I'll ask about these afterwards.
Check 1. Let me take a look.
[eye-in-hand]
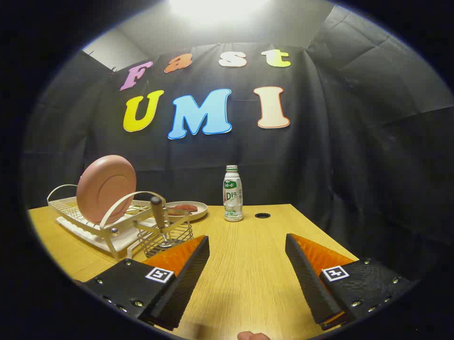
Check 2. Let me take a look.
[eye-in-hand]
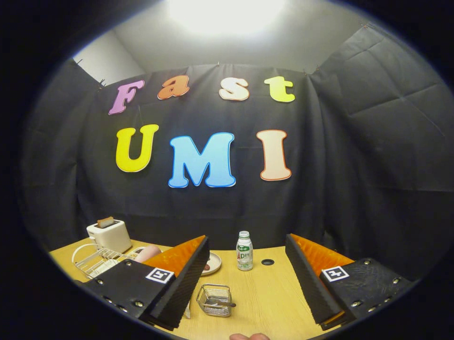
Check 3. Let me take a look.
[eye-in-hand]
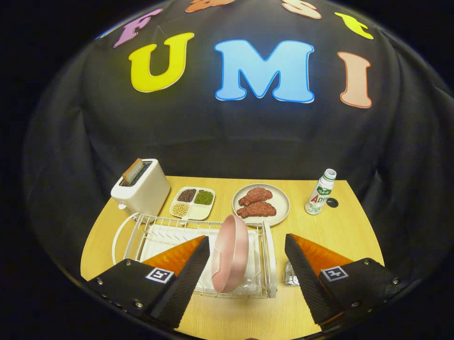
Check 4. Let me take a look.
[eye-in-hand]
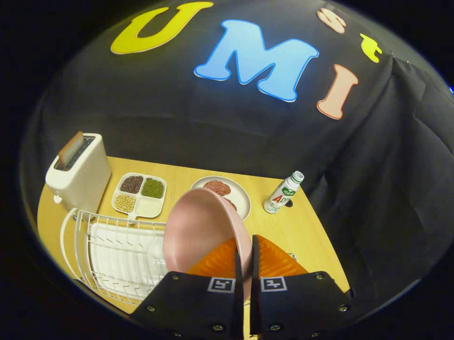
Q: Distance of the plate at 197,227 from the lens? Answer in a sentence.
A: In camera coordinates, the plate at 197,227 has a depth of 0.214 m.
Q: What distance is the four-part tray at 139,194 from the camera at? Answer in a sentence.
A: The four-part tray at 139,194 is at a depth of 0.401 m.
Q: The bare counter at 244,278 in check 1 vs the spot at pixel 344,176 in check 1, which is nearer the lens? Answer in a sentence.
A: Comparing the bare counter at 244,278 in check 1 with the spot at pixel 344,176 in check 1, the nearer to the camera is the bare counter at 244,278 in check 1.
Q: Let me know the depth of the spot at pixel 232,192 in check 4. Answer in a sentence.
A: The spot at pixel 232,192 in check 4 has a depth from the camera of 0.540 m.
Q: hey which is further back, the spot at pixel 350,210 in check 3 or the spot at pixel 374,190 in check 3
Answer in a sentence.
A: Between the spot at pixel 350,210 in check 3 and the spot at pixel 374,190 in check 3, the one lying at greater depth is the spot at pixel 374,190 in check 3.
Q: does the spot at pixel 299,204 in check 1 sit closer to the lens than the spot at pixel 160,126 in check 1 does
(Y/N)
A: Y
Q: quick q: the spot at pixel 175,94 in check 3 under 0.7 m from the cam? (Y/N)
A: Y
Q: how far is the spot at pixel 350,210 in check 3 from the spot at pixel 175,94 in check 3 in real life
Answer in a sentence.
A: The direct distance between the spot at pixel 175,94 in check 3 and the spot at pixel 350,210 in check 3 works out to 0.859 m.
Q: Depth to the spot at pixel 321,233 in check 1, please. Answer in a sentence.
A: The spot at pixel 321,233 in check 1 has a depth from the camera of 0.290 m.
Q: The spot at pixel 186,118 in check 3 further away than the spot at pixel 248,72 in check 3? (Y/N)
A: Y
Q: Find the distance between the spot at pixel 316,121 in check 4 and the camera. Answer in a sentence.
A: The range from the camera to the spot at pixel 316,121 in check 4 is 0.537 m.
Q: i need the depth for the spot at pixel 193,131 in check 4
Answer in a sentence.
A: The depth of the spot at pixel 193,131 in check 4 is 0.520 m.
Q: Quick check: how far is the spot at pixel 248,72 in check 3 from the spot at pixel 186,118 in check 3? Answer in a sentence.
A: The spot at pixel 248,72 in check 3 and the spot at pixel 186,118 in check 3 sit about 0.303 m from each other.
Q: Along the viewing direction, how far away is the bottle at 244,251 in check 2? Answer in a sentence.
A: The camera's distance to the bottle at 244,251 in check 2 comes out to 0.461 m.
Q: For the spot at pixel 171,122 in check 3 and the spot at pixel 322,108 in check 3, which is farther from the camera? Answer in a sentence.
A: Measured from the camera, the farther of the spot at pixel 171,122 in check 3 and the spot at pixel 322,108 in check 3 is the spot at pixel 171,122 in check 3.
